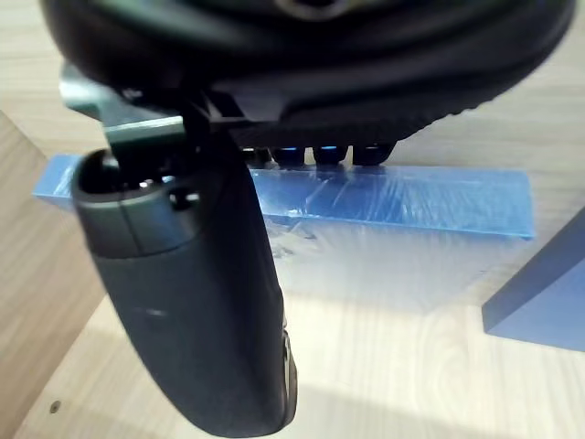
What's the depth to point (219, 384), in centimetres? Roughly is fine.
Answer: 6 cm
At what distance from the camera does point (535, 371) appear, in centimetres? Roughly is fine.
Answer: 29 cm
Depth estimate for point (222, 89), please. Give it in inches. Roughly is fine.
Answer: 2 in
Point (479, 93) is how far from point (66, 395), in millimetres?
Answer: 512 mm
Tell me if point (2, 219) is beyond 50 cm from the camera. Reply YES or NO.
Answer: NO
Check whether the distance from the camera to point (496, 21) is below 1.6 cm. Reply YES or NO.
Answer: NO
